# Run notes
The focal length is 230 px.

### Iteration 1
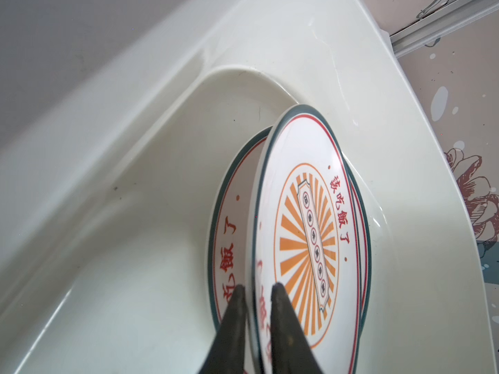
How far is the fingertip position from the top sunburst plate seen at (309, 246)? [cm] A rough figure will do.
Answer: 8 cm

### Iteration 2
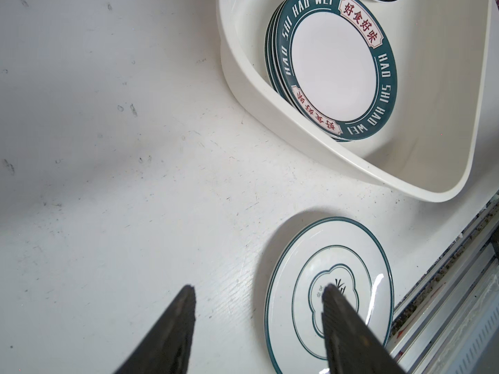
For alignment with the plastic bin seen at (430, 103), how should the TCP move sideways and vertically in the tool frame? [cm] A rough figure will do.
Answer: right 26 cm, then up 1 cm
